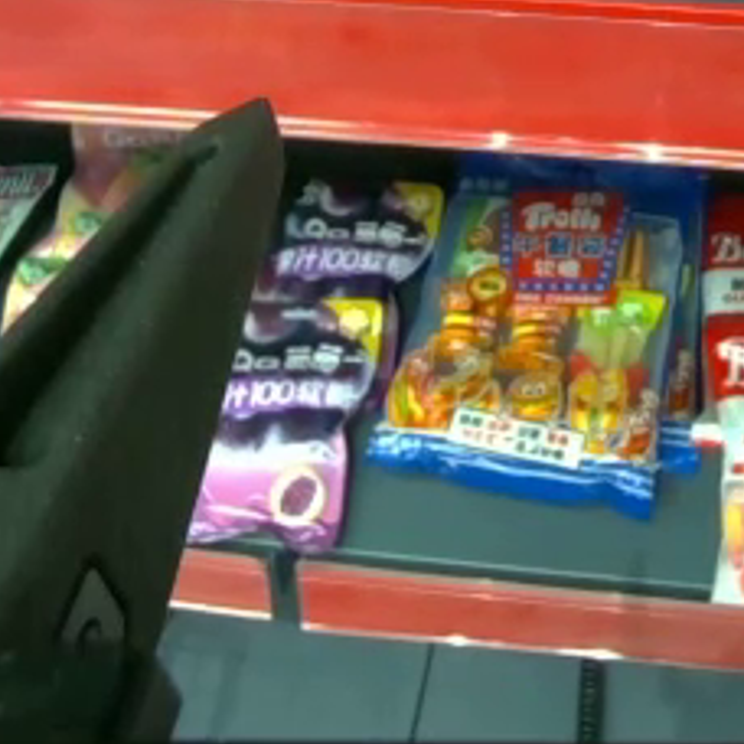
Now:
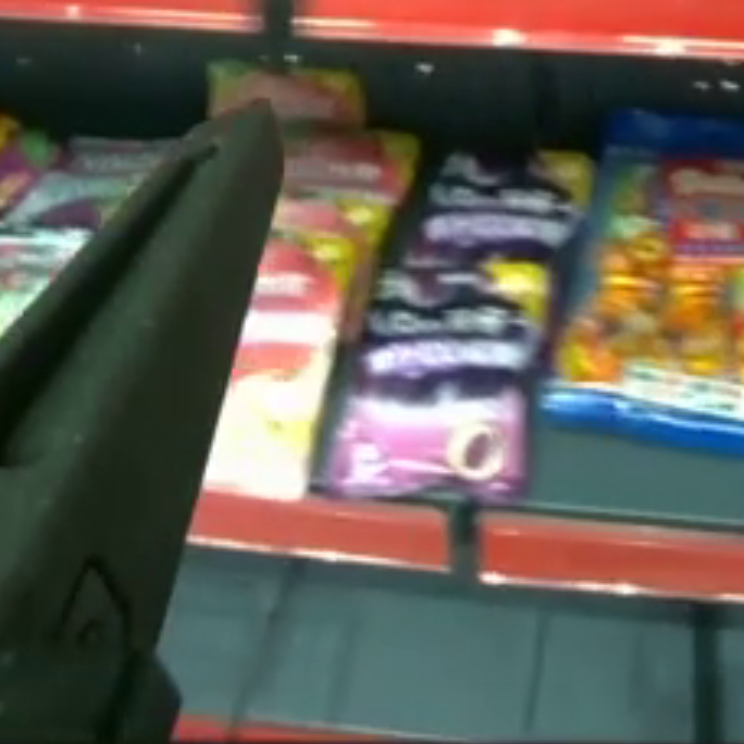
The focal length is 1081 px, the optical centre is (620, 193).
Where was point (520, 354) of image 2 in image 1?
[353, 394]
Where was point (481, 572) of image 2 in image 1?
[301, 621]
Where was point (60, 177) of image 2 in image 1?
out of view
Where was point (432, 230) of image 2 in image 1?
[280, 263]
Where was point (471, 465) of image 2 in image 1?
[289, 511]
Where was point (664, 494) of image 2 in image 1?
[485, 543]
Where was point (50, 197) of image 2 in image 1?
out of view
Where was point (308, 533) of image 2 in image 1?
hidden
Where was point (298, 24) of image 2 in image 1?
out of view
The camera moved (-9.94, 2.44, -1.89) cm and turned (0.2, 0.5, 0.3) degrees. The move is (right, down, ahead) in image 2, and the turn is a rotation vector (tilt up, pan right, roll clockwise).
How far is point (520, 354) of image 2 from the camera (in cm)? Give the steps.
Same point in image 1: (353, 394)
Lens distortion: small
Without the rotation = (353, 394) rotated by (-0.2, -0.5, -0.3) degrees = (344, 400)
Parallax in x = 344 - 520 = -176 px
Pixels from centre = 344 - 620 = -276 px
Depth = (focal length × move right - pixels from centre × move ahead) / parallax = (1081 × (-9.94) - (-276) × (-1.89)) / (-176) = (-10745.14 - 521.64) / (-176) = -11266.78 / (-176) = 64.0 cm
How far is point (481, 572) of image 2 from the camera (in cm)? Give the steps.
Same point in image 1: (301, 621)
Lens distortion: small
Without the rotation = (301, 621) rotated by (-0.2, -0.5, -0.3) degrees = (293, 628)
Parallax in x = 293 - 481 = -188 px
Pixels from centre = 293 - 620 = -327 px
Depth = (focal length × move right - pixels from centre × move ahead) / parallax = (1081 × (-9.94) - (-327) × (-1.89)) / (-188) = (-10745.14 - 618.03) / (-188) = -11363.17 / (-188) = 60.4 cm
